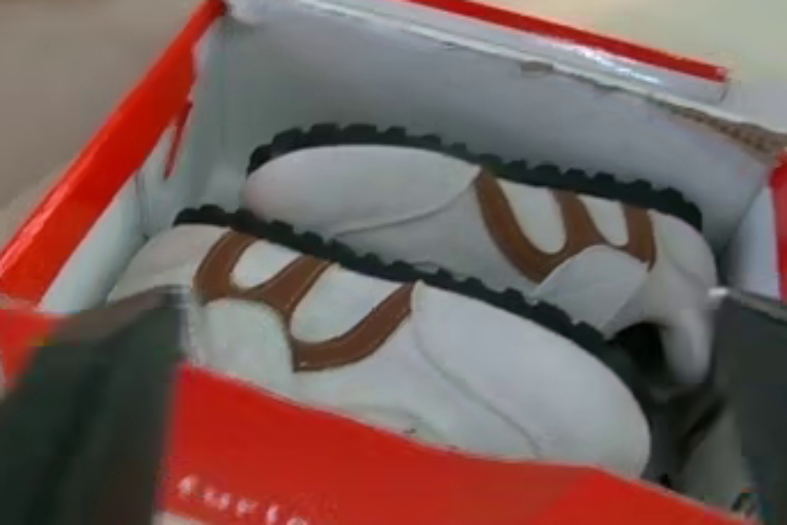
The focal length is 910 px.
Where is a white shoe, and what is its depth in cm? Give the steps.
Position in the image: (411, 358)
Edge pixels: (128, 267), (651, 433)
Span in pixels = sqrt((651 - 128)^2 + (433 - 267)^2) = 549 px
True span ≈ 15.2 cm
Depth = focal length * true span / span in pixels = 910 * 15.2 / 549 = 25.2 cm
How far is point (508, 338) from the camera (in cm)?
23.3
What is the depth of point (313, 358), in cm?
23.8
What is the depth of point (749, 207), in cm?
29.4
